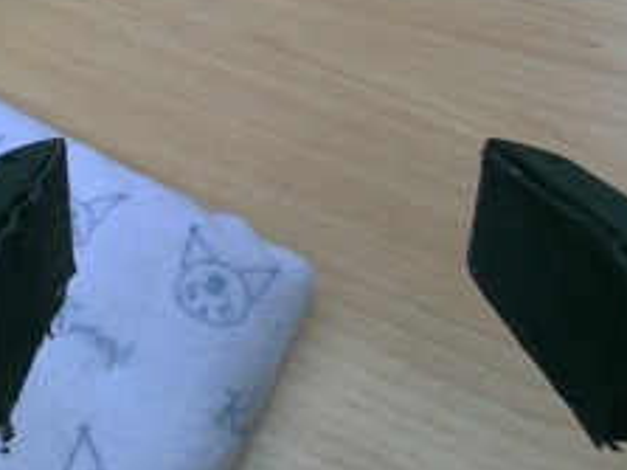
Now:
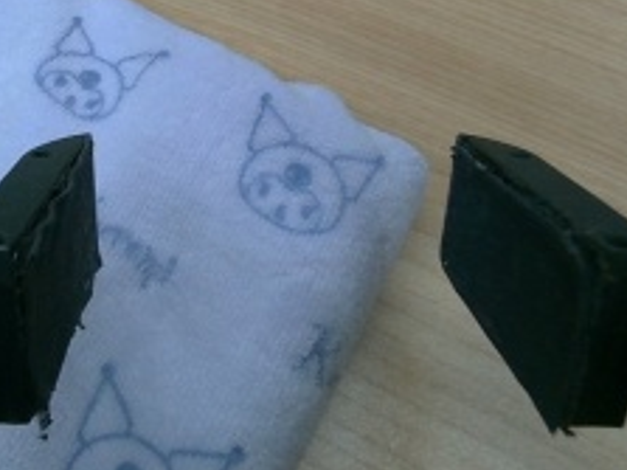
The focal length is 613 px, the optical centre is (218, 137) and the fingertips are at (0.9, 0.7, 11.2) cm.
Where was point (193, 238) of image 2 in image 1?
[143, 332]
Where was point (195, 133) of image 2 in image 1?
[144, 256]
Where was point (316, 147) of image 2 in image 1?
[229, 263]
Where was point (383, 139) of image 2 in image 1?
[279, 253]
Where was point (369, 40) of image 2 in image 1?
[281, 171]
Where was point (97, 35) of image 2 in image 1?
[74, 181]
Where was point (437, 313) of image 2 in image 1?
[326, 382]
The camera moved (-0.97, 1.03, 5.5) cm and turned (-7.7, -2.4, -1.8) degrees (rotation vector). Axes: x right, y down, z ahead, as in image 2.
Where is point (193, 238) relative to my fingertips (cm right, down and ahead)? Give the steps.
Same point in image 1: (143, 332)
Lens distortion: small
With the camera's turn undone = (143, 332) rotated by (7.7, 2.4, 1.8) degrees = (166, 242)
Parallax in x = 166 - 193 = -27 px
Pixels from centre = 166 - 218 = -52 px
Depth = (focal length × move right - pixels from centre × move ahead) / parallax = (613 × (-0.97) - (-52) × 5.5) / (-27) = (-594.61 - (-286)) / (-27) = -308.61 / (-27) = 11.4 cm
Right of the camera = (x - centre x) × depth / focal length = (193 - 218) × 11.4 / 613 = -0.5 cm
Down from the camera = (y - centre y) × depth / focal length = (238 - 137) × 11.4 / 613 = 1.9 cm
Offset = (right, down, depth) - fingertips = (-0.5, 1.9, 11.4) - (0.9, 0.7, 11.2) = (-1.4, 1.2, 0.2) cm
Between the fingers? maybe
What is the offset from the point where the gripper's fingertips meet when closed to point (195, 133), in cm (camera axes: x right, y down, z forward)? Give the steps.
Same point in image 1: (144, 256)
Lens distortion: small
With the camera's turn undone = (144, 256) rotated by (7.7, 2.4, 1.8) degrees = (169, 170)
Parallax in y = 170 - 133 = 37 px
Pixels from centre = 170 - 137 = 33 px
Depth = (focal length × move down - pixels from centre × move ahead) / parallax = (613 × 1.03 - 33 × 5.5) / 37 = (631.39 - 181.5) / 37 = 449.89 / 37 = 12.2 cm
Right of the camera = (x - centre x) × depth / focal length = (195 - 218) × 12.2 / 613 = -0.5 cm
Down from the camera = (y - centre y) × depth / focal length = (133 - 137) × 12.2 / 613 = -0.1 cm
Offset = (right, down, depth) - fingertips = (-0.5, -0.1, 12.2) - (0.9, 0.7, 11.2) = (-1.4, -0.8, 1.0) cm
Between the fingers? maybe
